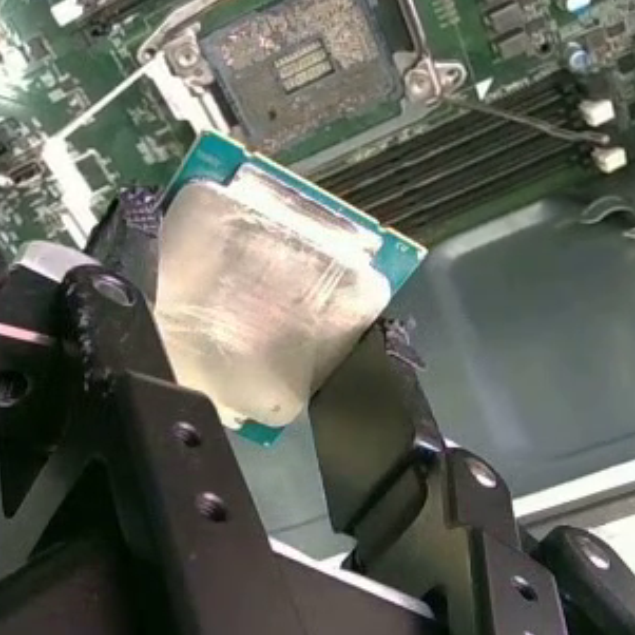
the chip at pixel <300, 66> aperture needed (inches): 2.3
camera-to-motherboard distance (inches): 11.4
